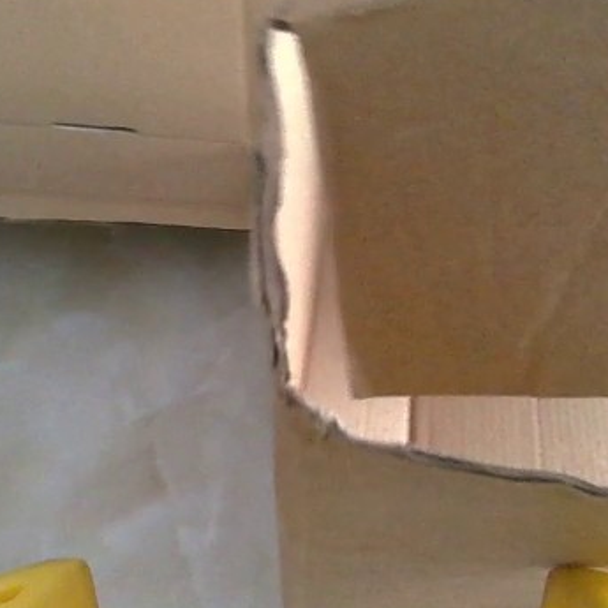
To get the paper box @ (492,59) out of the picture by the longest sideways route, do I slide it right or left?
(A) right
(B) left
B
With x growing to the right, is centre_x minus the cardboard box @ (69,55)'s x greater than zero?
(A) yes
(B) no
A
